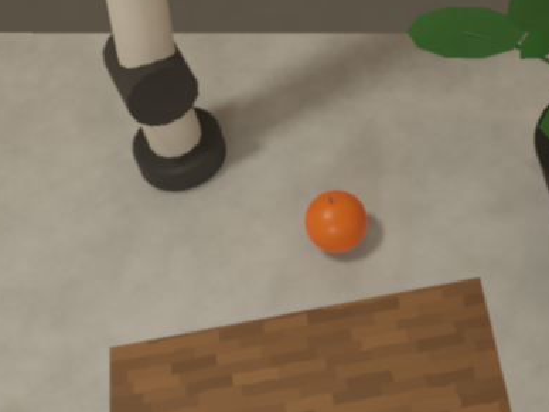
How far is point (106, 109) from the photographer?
1390 mm

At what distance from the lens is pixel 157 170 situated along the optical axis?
127.4 centimetres

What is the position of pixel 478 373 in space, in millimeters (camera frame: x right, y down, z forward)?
(178, 145, 1095)

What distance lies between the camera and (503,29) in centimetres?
103.2

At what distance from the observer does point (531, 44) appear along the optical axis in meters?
0.97

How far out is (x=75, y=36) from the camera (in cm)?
147.6

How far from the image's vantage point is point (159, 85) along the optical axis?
1.19 metres

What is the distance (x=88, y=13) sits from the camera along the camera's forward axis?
2.92 m

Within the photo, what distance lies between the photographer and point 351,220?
1169 millimetres

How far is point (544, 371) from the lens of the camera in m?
1.08
